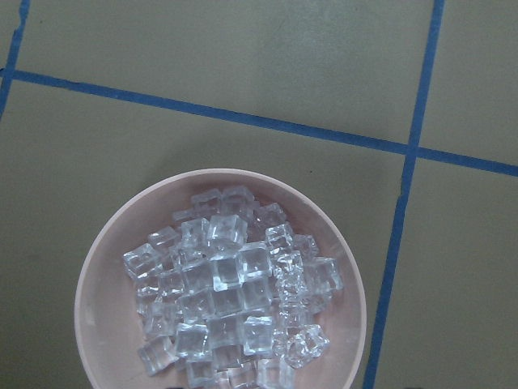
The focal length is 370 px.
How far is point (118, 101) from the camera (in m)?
0.368
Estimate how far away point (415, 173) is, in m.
0.355
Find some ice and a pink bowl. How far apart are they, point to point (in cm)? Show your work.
Ice: at (157, 356), depth ≈ 30.8 cm
Pink bowl: at (108, 331), depth ≈ 29.0 cm
Offset in the image plane ≈ 4.2 cm
Depth offset = 30.8 − 29.0 = 1.8 cm
Total distance = √(offset in the image plane² + depth offset²) = √(4.2² + 1.8²) = 4.6 cm
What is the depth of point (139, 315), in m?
0.317
